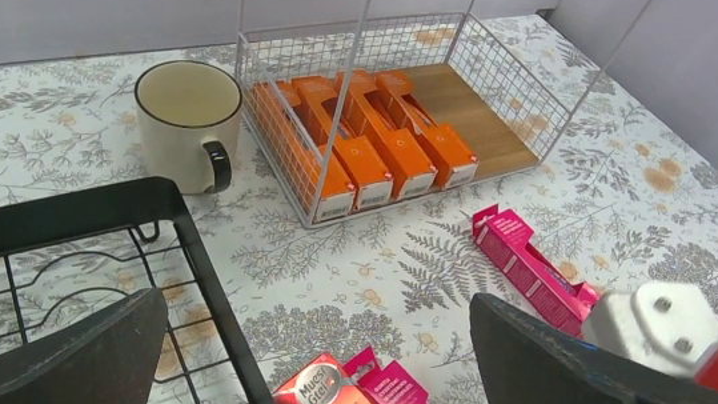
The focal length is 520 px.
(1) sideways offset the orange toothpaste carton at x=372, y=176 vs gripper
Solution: Maybe 4.6 centimetres right.
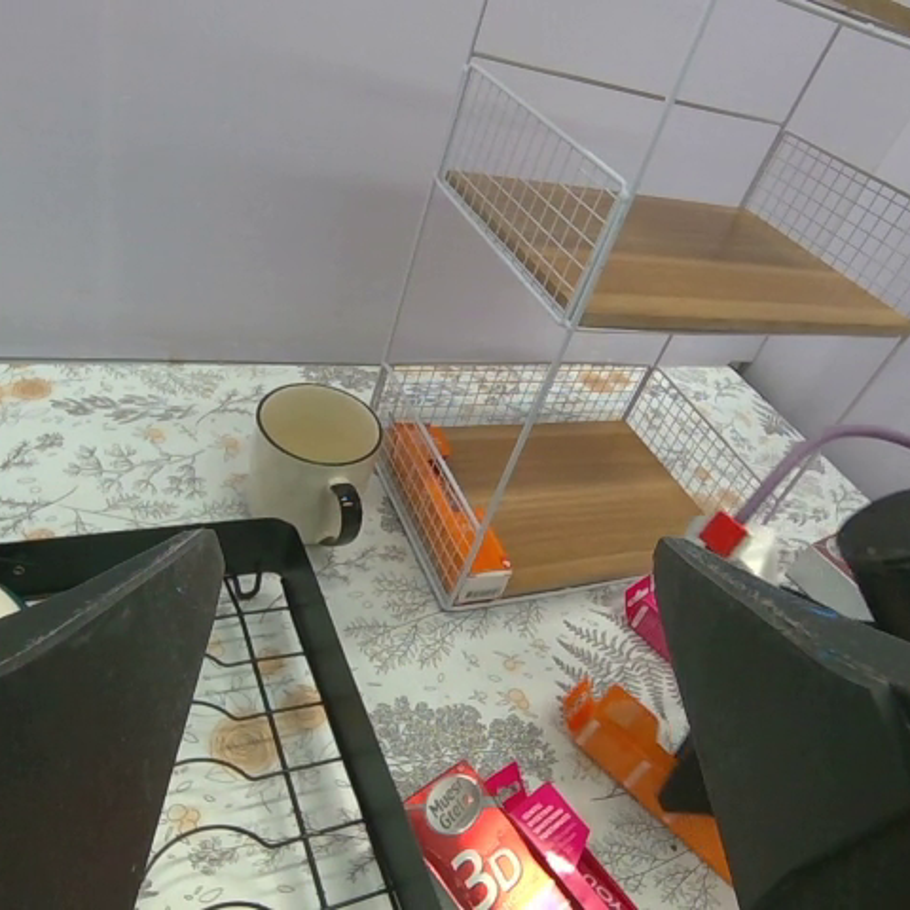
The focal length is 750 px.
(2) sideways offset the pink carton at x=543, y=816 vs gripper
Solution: Maybe 5.6 centimetres right.
